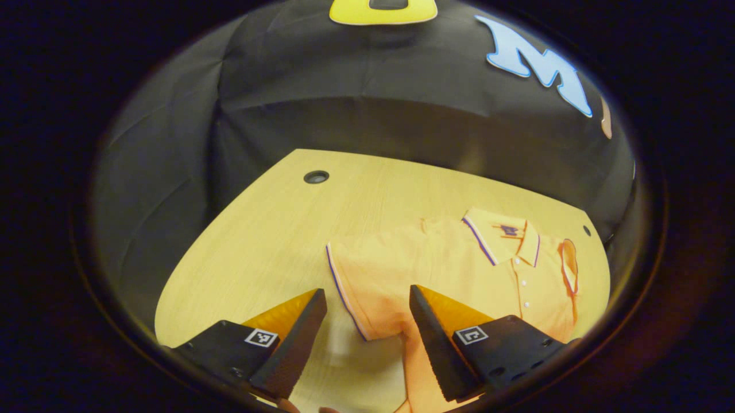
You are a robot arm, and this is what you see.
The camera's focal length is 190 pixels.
> Is it the case that the spot at pixel (394, 79) is closer to the camera than the spot at pixel (508, 271)? Format: JSON
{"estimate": false}
> The spot at pixel (319, 281) is how far from the camera? In inches, please. Format: JSON
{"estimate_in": 8.7}
> Checking: how far is the spot at pixel (311, 310) from my camera right now? In inches, please. Format: JSON
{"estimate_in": 4.0}
> Which of the spot at pixel (521, 261) or the spot at pixel (428, 175) is the shorter distance from the camera? Format: JSON
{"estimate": "spot at pixel (521, 261)"}
> depth from camera for the spot at pixel (499, 199)
In inches, please. Format: JSON
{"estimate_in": 14.9}
> Please give distance of the spot at pixel (311, 310) from the spot at pixel (319, 281). In inches, please. Format: JSON
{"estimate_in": 5.0}
